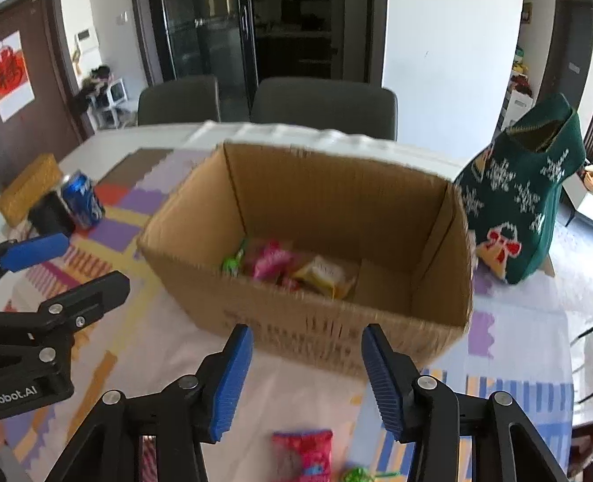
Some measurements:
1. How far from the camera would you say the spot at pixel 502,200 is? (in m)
0.249 metres
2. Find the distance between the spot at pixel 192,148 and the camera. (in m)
0.590 metres
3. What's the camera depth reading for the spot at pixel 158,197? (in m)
0.465 metres
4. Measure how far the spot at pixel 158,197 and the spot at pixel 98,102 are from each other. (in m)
1.876 metres
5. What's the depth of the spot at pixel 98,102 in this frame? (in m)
1.465 metres
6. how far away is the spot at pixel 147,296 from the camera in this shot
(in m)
0.317 metres
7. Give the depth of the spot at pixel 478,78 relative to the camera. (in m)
0.856 metres
